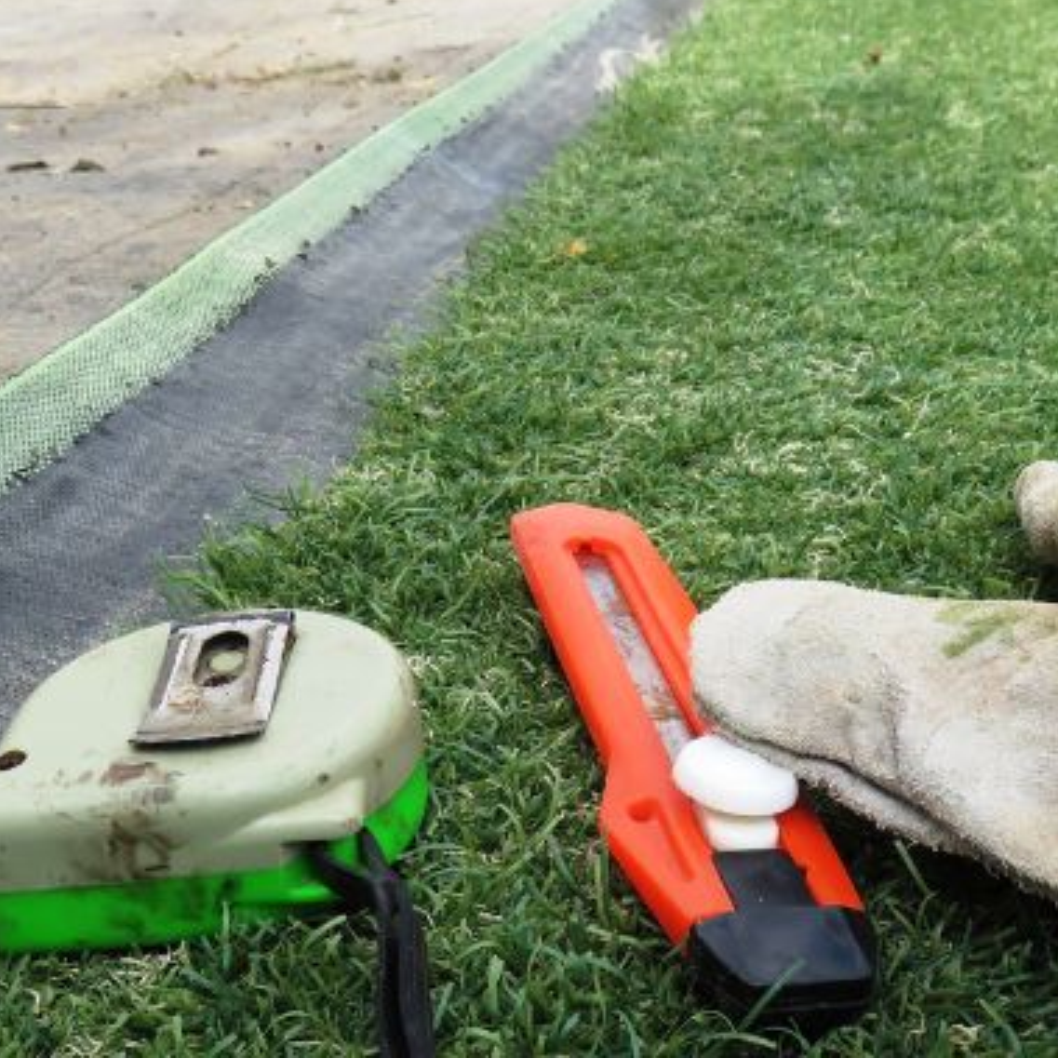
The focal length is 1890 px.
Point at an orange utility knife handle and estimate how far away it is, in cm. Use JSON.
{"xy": [626, 721], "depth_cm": 31.4}
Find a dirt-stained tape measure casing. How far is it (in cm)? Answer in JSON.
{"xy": [194, 780], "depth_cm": 27.7}
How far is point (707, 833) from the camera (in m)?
0.286
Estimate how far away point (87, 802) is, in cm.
27.4
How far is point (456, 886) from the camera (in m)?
0.294
